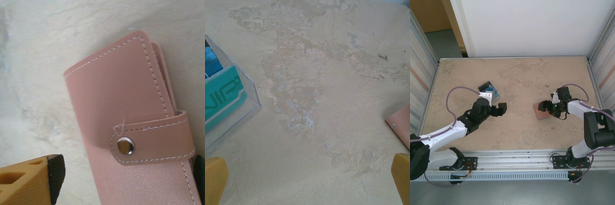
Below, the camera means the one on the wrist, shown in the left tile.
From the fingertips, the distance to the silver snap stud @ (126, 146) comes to 1.6 centimetres.
